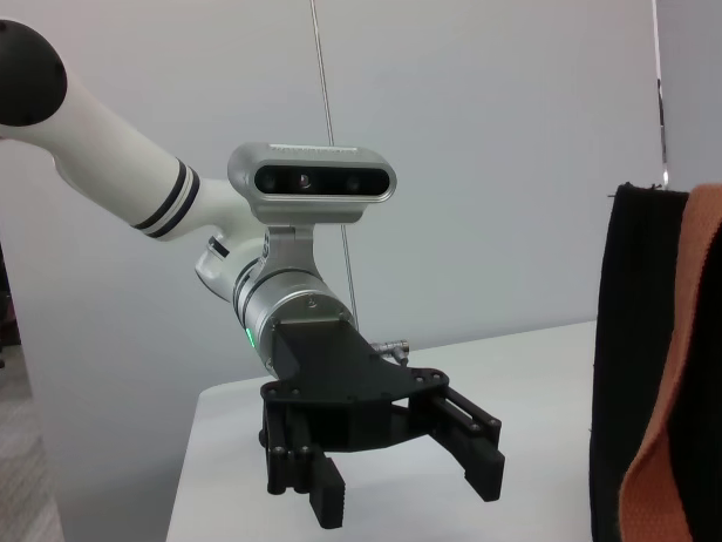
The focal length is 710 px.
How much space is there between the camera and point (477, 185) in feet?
2.795

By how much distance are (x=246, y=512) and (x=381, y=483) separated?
92 mm

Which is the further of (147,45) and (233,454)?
(147,45)

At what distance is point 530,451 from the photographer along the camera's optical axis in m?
0.515

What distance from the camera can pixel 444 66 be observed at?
0.824 m

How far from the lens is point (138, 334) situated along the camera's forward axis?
833 millimetres

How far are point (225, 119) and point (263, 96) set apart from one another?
0.161 ft

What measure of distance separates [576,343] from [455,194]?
0.729ft

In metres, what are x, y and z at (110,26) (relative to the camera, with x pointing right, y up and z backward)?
(-0.269, 0.263, -0.776)

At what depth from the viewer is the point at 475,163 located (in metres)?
0.847

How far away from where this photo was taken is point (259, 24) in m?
0.792

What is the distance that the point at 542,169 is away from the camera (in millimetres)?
858

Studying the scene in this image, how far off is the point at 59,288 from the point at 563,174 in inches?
23.80

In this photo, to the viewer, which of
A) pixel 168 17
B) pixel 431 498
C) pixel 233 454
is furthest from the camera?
pixel 168 17

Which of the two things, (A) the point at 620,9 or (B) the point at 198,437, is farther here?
(A) the point at 620,9

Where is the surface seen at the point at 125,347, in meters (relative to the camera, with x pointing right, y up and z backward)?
(-0.273, -0.089, -0.834)

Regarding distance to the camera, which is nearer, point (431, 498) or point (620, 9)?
point (431, 498)

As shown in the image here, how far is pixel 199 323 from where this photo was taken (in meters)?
0.839

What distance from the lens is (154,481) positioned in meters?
0.862

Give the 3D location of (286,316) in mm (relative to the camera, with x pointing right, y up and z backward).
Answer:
(-44, -27, -418)

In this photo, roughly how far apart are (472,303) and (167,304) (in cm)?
36.7

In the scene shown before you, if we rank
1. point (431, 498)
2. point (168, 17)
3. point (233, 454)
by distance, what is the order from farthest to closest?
point (168, 17), point (233, 454), point (431, 498)
